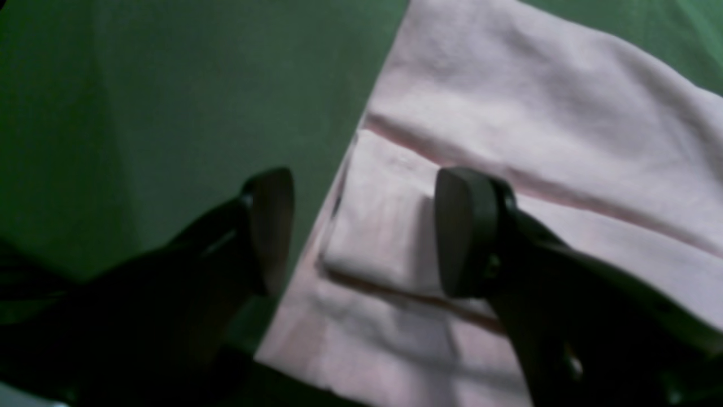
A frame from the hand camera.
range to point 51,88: 14.5 centimetres.
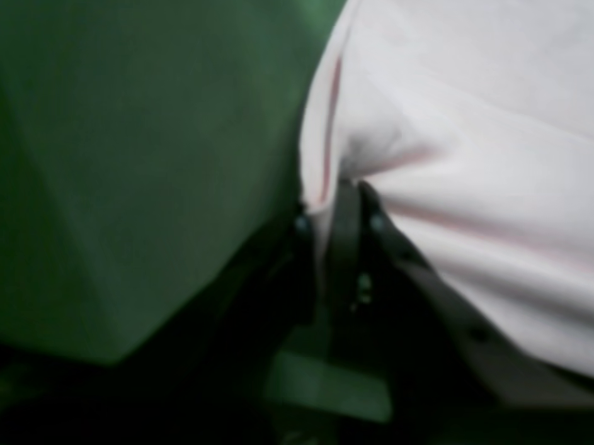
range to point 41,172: 17.7 centimetres.
